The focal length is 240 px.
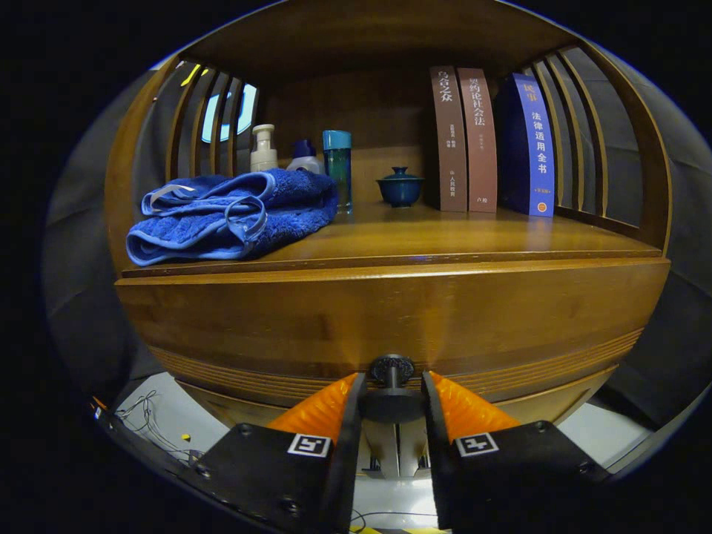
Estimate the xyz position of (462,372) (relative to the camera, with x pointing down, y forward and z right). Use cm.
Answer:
(7.5, 12.5, 6.3)

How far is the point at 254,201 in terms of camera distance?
13.2 centimetres

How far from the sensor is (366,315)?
0.118 m

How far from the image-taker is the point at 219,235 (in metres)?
0.142

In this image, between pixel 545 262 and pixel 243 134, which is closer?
pixel 545 262

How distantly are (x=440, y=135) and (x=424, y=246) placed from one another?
22.6 centimetres

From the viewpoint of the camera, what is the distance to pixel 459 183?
274 mm

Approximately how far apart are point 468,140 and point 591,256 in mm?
233

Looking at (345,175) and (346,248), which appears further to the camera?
(345,175)

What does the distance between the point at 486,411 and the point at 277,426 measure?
0.088m

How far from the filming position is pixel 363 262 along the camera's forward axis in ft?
0.406

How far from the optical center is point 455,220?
21.5 centimetres

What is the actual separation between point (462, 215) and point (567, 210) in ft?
0.589

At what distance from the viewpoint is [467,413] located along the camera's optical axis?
0.246 feet

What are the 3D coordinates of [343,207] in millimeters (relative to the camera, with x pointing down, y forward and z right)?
(-98, 340, -19)

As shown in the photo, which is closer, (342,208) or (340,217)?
(340,217)

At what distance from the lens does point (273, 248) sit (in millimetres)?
154

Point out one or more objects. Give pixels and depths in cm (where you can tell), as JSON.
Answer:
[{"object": "worktop", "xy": [434, 233], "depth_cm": 16.6}, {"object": "drawer", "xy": [390, 318], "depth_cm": 11.7}, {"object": "blue cap", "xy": [302, 150], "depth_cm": 33.3}, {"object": "pump bottle", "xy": [262, 149], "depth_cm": 31.5}, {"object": "folded blue towel", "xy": [230, 215]}, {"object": "wooden cabinet", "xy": [122, 178]}]
